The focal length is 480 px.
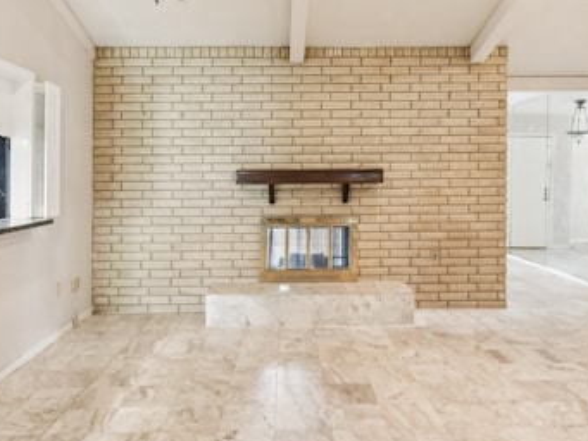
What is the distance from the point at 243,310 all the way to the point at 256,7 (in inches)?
106

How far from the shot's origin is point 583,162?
8010mm

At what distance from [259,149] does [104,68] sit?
5.73ft

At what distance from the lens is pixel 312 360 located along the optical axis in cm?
354

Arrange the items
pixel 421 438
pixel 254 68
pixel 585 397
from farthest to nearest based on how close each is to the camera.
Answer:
pixel 254 68, pixel 585 397, pixel 421 438

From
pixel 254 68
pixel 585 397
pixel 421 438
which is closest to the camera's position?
pixel 421 438

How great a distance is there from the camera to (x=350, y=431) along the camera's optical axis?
100 inches

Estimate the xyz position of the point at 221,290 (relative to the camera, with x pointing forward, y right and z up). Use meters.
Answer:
(4.56, -0.66, -0.63)

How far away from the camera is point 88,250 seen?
4.84 meters

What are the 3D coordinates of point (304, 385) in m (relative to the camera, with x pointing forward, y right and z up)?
(3.13, 0.07, -1.03)

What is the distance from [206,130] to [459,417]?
3416mm

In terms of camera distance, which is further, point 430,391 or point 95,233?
point 95,233

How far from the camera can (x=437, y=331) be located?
4.25 metres

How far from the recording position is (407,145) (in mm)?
4874

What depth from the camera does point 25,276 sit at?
356 centimetres

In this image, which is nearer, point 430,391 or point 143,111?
point 430,391

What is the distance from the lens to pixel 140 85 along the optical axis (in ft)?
15.7

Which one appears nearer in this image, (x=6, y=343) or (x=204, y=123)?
(x=6, y=343)

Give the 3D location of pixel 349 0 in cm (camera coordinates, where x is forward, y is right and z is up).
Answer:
(403, 48, 190)

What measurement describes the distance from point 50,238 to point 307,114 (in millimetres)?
2580

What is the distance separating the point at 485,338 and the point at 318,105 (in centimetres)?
264

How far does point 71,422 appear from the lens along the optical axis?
106 inches

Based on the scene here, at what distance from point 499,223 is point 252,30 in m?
3.13
